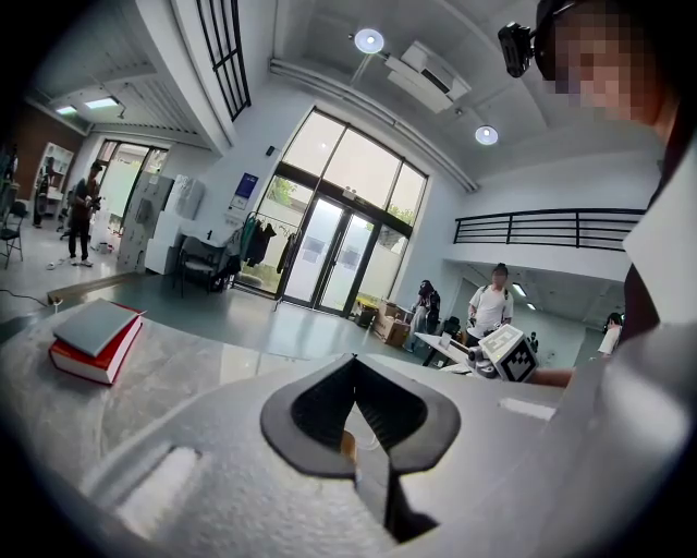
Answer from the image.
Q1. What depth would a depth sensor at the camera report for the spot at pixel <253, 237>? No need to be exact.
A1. About 2.4 m

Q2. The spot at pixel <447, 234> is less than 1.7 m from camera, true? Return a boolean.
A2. False

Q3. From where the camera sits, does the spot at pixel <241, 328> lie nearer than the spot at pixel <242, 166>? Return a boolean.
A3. True

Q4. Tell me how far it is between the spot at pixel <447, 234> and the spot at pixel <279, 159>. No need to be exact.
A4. About 4.5 m

